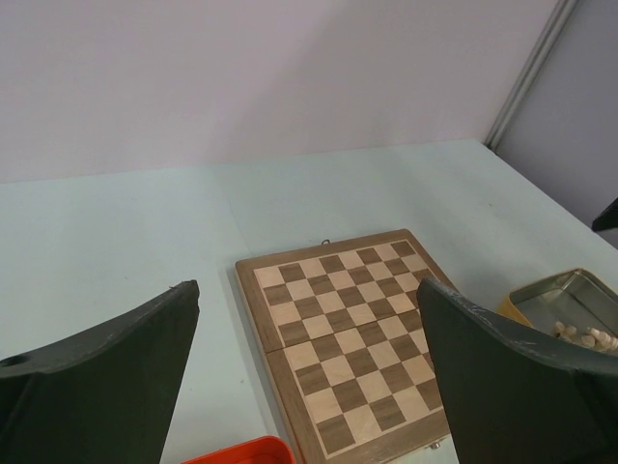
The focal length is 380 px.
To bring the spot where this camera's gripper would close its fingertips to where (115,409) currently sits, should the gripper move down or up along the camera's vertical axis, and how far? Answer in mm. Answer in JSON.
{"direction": "down", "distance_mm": 22}

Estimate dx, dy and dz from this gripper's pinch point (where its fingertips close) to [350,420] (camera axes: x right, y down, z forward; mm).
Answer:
(40, 171, 232)

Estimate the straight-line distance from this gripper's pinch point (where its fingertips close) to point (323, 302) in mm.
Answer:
342

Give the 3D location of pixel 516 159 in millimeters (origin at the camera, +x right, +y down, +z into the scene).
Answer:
(516, -192, 949)

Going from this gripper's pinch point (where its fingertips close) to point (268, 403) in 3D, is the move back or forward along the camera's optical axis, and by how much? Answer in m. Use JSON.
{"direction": "forward", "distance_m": 0.255}

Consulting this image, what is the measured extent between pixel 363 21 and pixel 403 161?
293 millimetres

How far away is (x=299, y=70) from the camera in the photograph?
64.5cm

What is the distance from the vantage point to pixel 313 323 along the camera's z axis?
1.504 feet

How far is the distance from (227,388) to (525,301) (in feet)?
1.49

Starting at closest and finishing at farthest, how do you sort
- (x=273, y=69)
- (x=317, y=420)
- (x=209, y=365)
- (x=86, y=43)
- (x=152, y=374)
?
(x=152, y=374) → (x=317, y=420) → (x=209, y=365) → (x=86, y=43) → (x=273, y=69)

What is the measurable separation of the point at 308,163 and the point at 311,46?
0.21m

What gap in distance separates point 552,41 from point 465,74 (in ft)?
0.68

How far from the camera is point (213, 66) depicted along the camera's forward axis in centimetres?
58.2

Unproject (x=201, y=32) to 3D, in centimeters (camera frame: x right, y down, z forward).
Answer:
(-16.1, -29.3, 54.3)

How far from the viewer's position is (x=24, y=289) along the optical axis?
1.480ft

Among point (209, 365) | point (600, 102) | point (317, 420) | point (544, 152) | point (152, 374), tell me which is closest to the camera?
point (152, 374)

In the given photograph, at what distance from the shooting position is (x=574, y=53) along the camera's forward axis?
793mm

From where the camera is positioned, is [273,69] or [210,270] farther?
[273,69]

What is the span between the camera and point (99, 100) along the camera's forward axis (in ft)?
1.80

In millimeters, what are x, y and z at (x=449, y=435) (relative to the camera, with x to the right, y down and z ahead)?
(148, 217, 405)

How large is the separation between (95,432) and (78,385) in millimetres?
13

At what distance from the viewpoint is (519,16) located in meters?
0.76

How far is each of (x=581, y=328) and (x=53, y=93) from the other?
2.716 ft

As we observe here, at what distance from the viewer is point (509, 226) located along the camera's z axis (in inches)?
28.00

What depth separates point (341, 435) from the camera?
37.0cm

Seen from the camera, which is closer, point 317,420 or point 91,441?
point 91,441

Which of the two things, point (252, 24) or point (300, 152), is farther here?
point (300, 152)
